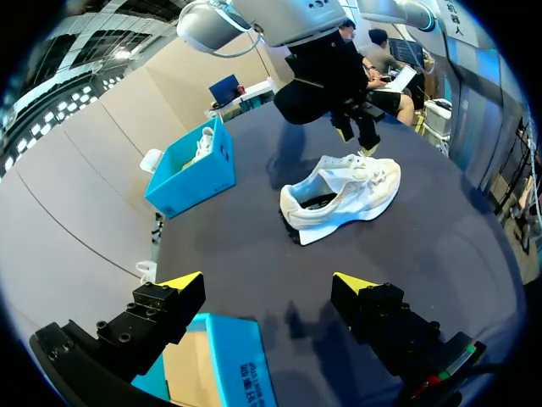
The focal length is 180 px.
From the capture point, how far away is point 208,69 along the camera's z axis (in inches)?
68.81

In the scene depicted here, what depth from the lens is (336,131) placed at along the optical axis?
552mm

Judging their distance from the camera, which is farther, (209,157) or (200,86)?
(200,86)

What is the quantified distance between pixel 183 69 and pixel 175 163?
2.000 meters

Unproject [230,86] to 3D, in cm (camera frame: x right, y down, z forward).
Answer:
(-39.1, -123.9, 149.1)

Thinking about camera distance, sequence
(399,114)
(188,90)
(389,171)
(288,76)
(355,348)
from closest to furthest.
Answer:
(355,348) → (389,171) → (399,114) → (288,76) → (188,90)

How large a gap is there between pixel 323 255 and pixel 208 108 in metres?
2.634

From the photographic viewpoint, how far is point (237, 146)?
2.407 ft

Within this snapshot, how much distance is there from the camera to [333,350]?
214mm

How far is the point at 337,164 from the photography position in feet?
1.065

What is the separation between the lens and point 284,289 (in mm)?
318

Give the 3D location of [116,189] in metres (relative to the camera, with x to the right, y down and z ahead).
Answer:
(-1.700, -0.203, 1.448)

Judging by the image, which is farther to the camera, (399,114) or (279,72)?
(279,72)

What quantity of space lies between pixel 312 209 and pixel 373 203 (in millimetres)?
125

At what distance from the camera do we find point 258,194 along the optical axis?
19.73 inches

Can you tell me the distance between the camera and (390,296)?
6.0cm

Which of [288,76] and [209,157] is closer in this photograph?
[209,157]

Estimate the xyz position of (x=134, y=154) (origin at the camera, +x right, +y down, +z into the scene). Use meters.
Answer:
(-1.877, -0.738, 1.893)

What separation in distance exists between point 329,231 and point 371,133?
208 mm

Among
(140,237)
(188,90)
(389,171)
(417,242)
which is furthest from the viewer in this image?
(188,90)

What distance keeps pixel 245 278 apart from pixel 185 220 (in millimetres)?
328

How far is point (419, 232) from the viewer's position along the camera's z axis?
0.265 metres

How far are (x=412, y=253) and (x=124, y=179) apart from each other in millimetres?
2473
